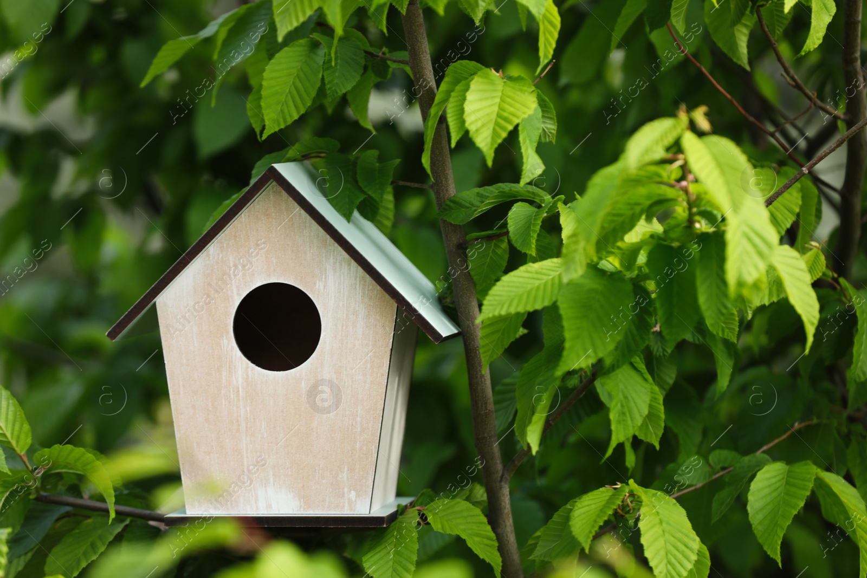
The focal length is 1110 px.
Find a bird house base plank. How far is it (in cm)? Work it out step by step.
Position in the image: (298, 520)
Edge pixels: (167, 521), (413, 499)
Apparent size = sqrt((413 - 167)^2 + (521 - 499)^2) = 247 px
Physical size ≈ 13.4 cm
Depth = focal length * physical size / apparent size = 1110 * 13.4 / 247 = 60.2 cm
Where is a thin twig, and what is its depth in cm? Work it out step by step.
Position in the image: (718, 473)
Edge pixels: (591, 539), (817, 421)
Apparent size = sqrt((817 - 591)^2 + (539 - 421)^2) = 255 px
Physical size ≈ 14.5 cm
Depth = focal length * physical size / apparent size = 1110 * 14.5 / 255 = 63.1 cm
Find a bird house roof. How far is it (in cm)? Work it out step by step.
Position in the image: (337, 229)
Edge pixels: (186, 251), (420, 271)
Apparent size = sqrt((420 - 186)^2 + (271 - 251)^2) = 235 px
Physical size ≈ 12.8 cm
Depth = focal length * physical size / apparent size = 1110 * 12.8 / 235 = 60.5 cm
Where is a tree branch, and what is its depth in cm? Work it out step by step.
Position in the image: (101, 507)
Edge pixels: (37, 495), (165, 517)
Apparent size = sqrt((165 - 37)^2 + (517 - 495)^2) = 130 px
Physical size ≈ 7.3 cm
Depth = focal length * physical size / apparent size = 1110 * 7.3 / 130 = 62.3 cm
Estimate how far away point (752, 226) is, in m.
0.444
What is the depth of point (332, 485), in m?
0.604
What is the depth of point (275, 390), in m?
0.609
